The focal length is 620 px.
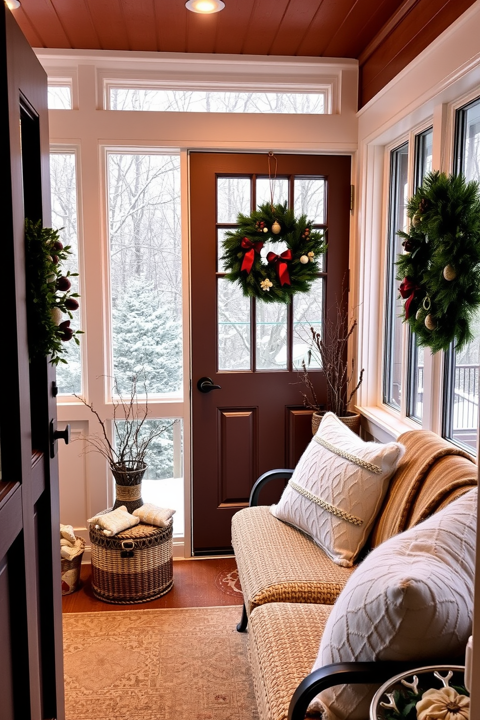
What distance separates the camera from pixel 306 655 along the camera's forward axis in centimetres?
165

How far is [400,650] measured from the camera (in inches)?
49.2

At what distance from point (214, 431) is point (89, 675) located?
1.39m

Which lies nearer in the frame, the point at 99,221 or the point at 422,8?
the point at 422,8

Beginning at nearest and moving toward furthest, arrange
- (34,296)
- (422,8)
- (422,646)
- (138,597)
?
(422,646) → (34,296) → (422,8) → (138,597)

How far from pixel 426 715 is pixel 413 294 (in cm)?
156

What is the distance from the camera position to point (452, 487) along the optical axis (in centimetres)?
182

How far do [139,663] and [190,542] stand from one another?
3.30ft

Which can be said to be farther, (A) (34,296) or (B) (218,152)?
(B) (218,152)

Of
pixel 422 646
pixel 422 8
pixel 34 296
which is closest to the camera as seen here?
pixel 422 646

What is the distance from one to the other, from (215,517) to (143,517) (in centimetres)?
55

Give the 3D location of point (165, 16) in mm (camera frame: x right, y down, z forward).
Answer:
(-333, -1541, 2764)

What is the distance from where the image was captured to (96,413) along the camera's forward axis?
11.0 feet

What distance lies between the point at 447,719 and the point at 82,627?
212 centimetres

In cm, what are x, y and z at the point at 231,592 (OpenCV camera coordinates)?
(-4, 118, 312)

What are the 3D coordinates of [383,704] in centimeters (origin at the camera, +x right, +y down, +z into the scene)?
(26, 63, 113)

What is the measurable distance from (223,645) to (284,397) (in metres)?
1.36

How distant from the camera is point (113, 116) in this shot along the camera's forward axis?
3.23 m

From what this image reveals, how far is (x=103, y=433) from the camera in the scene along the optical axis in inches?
135

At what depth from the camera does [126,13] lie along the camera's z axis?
2.73 metres

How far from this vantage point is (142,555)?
9.73 feet

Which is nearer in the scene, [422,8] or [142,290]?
[422,8]

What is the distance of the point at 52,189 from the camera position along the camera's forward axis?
10.8 ft
